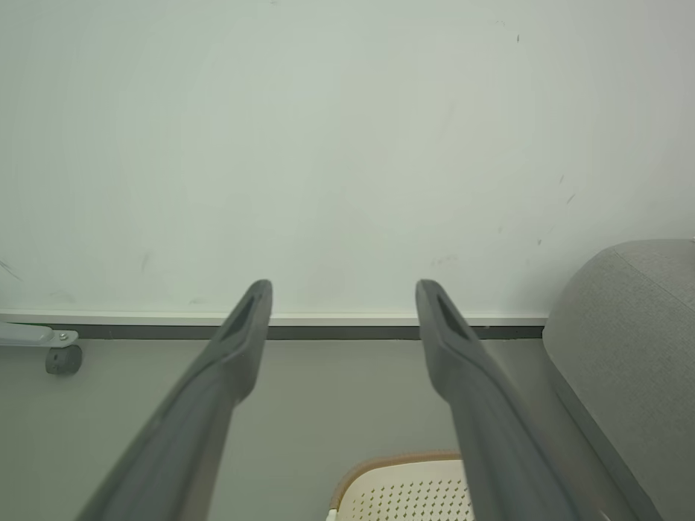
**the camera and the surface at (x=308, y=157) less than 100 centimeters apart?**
yes

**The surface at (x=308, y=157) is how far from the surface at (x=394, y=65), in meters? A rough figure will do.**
Close to 0.19 meters.

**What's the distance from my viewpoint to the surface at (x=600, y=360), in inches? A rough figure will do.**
Estimated at 21 inches.

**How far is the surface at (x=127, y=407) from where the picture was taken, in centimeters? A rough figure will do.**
I'd estimate 60 centimeters.

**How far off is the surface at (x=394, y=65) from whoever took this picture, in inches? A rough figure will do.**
About 21 inches from the camera.

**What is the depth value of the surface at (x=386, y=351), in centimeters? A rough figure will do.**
Depth: 77 centimeters.

